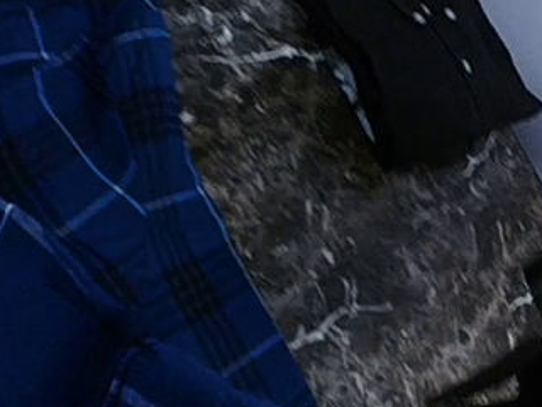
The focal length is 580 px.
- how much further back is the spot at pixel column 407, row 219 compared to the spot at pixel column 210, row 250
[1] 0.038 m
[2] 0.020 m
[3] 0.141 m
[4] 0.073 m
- 3
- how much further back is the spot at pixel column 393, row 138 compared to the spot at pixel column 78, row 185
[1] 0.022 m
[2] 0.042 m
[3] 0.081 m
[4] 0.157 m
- 4
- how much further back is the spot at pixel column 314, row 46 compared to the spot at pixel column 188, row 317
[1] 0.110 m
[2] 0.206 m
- 2
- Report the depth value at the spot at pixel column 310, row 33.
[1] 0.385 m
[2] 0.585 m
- 2
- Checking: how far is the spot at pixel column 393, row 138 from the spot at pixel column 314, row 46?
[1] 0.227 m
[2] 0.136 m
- 2
